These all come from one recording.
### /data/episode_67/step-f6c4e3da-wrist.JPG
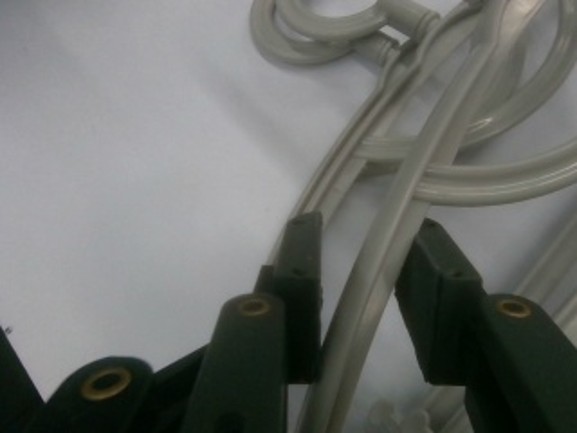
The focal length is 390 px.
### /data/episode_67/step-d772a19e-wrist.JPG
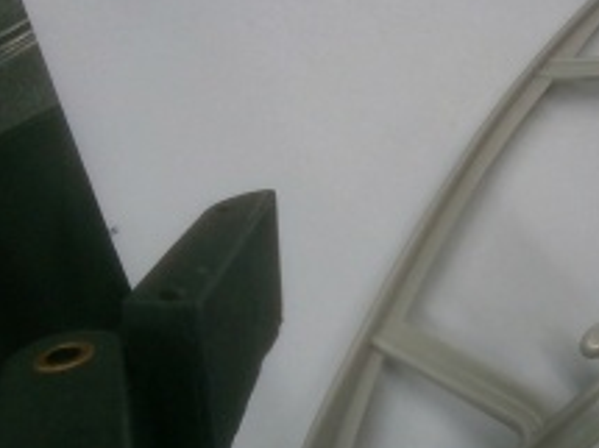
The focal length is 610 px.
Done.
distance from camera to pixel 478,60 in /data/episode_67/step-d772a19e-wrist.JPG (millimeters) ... 209
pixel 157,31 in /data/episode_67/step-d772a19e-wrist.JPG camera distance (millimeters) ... 266
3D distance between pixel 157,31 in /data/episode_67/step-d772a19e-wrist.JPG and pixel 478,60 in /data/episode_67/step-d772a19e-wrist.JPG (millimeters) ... 138
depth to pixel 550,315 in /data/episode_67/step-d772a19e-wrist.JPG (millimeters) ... 166
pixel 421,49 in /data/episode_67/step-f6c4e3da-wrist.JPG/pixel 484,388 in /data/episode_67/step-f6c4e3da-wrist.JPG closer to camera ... pixel 484,388 in /data/episode_67/step-f6c4e3da-wrist.JPG
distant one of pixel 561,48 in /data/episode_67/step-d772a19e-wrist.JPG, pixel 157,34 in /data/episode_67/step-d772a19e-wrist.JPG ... pixel 157,34 in /data/episode_67/step-d772a19e-wrist.JPG
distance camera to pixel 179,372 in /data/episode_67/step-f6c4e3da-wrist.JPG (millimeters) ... 66
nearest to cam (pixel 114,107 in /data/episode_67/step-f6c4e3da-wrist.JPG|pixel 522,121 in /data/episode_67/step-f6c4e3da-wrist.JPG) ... pixel 522,121 in /data/episode_67/step-f6c4e3da-wrist.JPG
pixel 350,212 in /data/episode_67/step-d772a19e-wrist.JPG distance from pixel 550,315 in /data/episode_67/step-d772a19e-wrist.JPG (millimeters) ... 72
